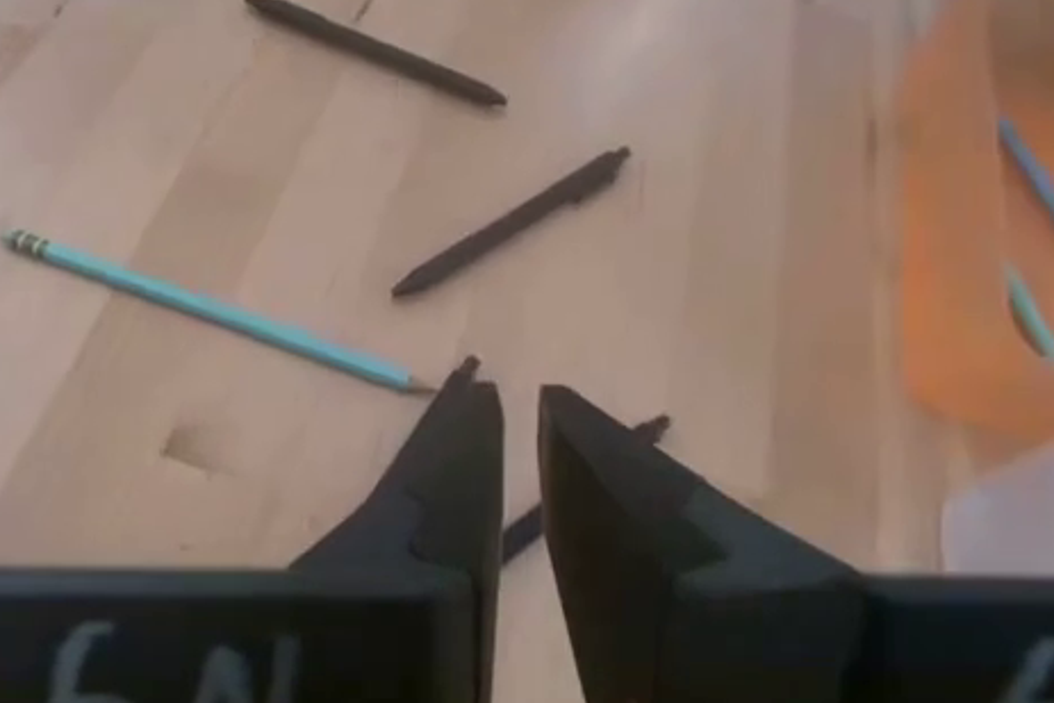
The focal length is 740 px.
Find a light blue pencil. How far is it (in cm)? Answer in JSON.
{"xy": [158, 292], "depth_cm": 30.0}
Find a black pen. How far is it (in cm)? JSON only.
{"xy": [588, 180], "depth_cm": 36.1}
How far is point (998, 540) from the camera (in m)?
0.278
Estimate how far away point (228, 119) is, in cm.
34.9
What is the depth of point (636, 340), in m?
0.329
